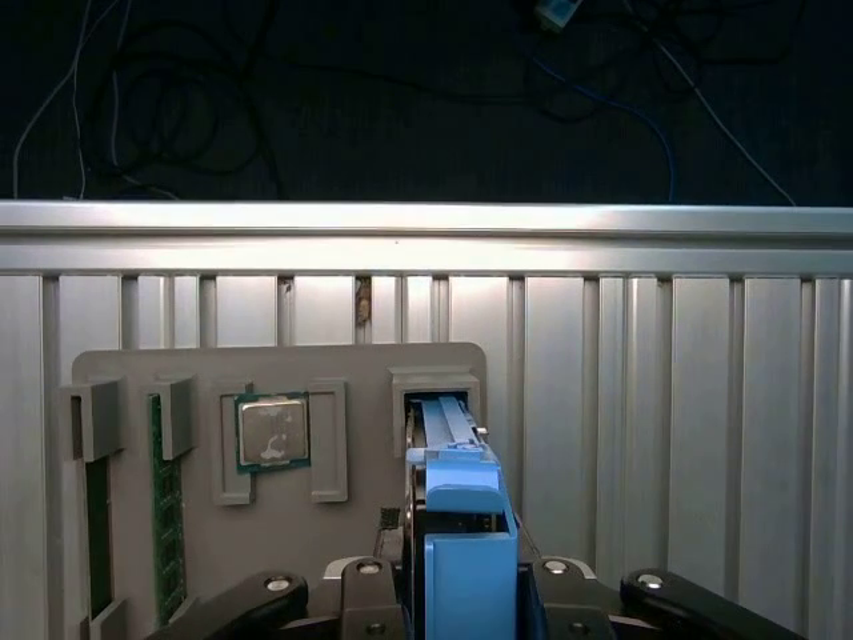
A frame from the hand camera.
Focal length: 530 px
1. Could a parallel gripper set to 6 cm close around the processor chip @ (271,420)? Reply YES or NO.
YES
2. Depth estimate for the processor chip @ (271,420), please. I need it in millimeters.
Estimated at 256 mm.
